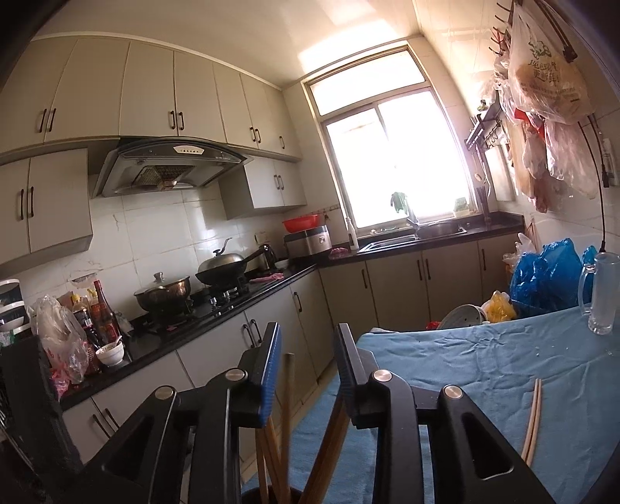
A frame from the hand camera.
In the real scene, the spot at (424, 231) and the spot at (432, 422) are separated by 1591 mm, point to point.
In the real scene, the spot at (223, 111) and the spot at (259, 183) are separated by 618 mm, point to point.
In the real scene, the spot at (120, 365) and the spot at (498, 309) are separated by 1312 mm, point to point.
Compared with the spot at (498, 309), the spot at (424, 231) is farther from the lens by 813 mm.
